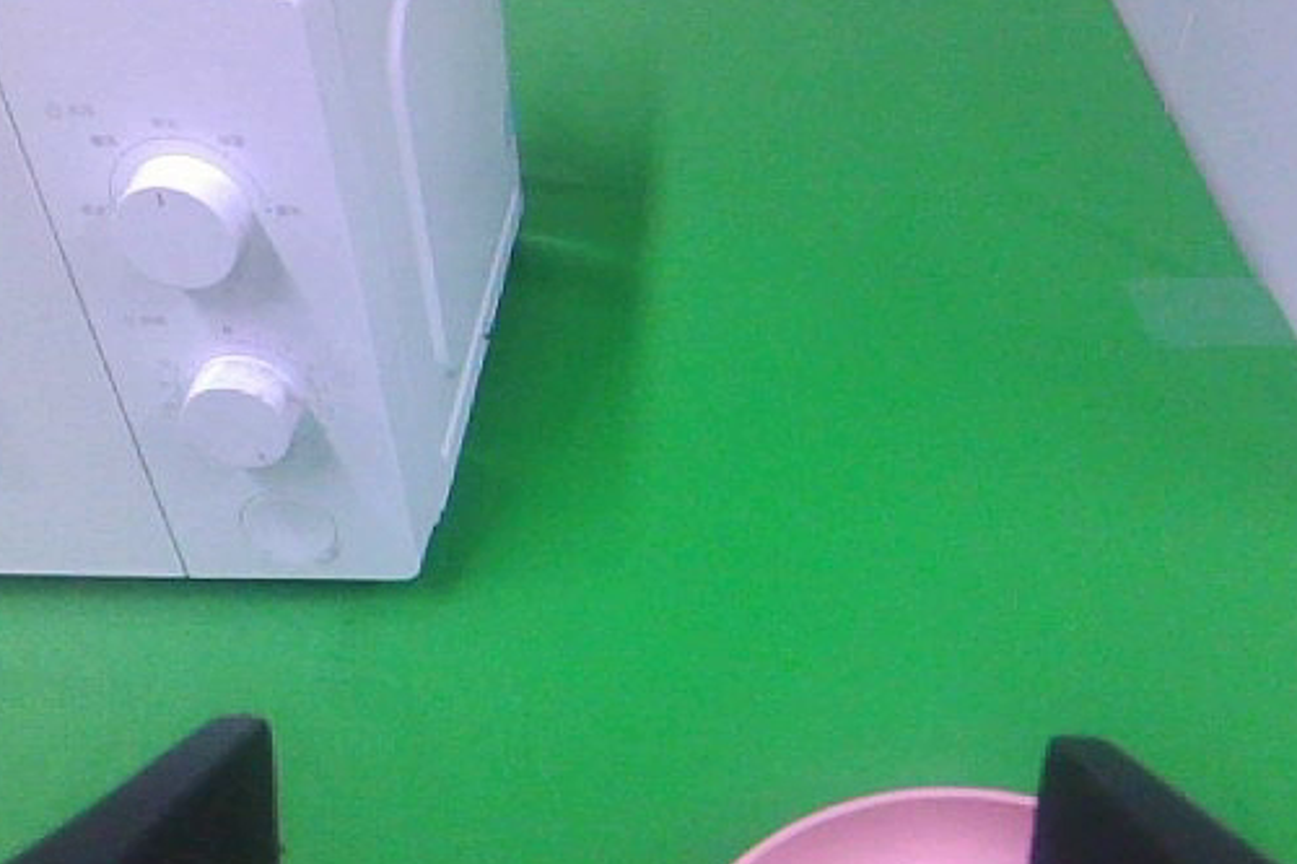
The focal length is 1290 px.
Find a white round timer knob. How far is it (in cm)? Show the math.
Pixel: (180, 214)
Edge pixels: (153, 279), (211, 163)
Span in the image = sqrt((211 - 153)^2 + (279 - 163)^2) = 130 px
Real span: about 4.0 cm
Depth = focal length * real span / span in the image = 1290 * 4.0 / 130 = 39.7 cm
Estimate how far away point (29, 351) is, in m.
0.439
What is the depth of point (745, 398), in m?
0.613
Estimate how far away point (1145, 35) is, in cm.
83.3
